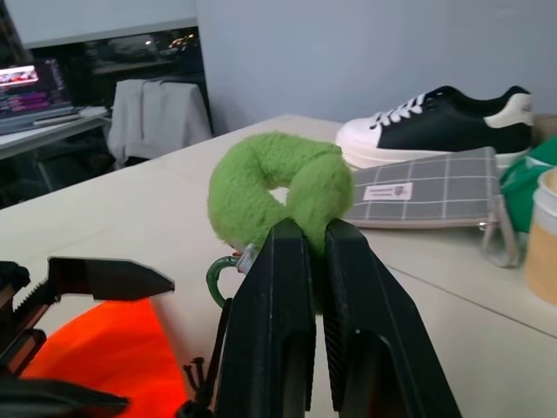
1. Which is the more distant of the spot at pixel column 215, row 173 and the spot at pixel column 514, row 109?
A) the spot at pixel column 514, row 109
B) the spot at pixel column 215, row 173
A)
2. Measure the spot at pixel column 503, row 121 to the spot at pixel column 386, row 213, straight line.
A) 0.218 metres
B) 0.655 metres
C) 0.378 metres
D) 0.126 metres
A)
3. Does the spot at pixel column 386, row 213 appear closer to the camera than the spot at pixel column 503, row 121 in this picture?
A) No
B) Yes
B)
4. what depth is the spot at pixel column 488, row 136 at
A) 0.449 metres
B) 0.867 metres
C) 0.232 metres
A)
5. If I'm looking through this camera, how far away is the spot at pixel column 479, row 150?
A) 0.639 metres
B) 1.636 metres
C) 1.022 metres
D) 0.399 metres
D)
